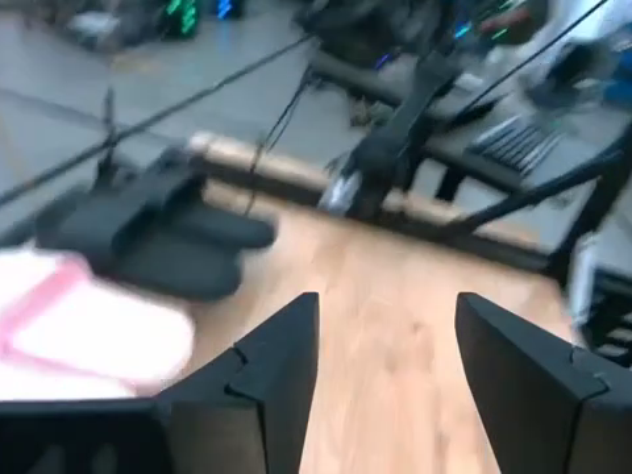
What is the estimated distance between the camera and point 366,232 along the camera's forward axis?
80.2 cm

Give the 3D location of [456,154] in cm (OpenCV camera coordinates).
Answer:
(34.8, -20.4, 103.1)

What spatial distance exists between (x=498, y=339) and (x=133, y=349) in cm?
38.1

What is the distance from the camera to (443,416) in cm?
48.3

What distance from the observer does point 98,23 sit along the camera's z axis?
381.7 cm

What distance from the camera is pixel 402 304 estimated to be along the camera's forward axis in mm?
645

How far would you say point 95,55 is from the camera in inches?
155.27

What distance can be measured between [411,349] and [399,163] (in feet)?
1.069

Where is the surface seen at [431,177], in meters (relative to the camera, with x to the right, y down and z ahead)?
(0.294, -0.152, 1.064)

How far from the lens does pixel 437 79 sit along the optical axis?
2.711 feet

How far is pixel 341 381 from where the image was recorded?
0.502 m

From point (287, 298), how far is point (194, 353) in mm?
157

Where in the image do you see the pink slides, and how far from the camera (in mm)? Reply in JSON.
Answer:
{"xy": [48, 331], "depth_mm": 392}

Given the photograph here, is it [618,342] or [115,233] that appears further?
[618,342]

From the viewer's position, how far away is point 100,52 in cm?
392.5

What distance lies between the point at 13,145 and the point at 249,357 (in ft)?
10.234

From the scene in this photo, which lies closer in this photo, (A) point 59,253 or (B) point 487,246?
(A) point 59,253

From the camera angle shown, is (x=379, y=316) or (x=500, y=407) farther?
(x=379, y=316)
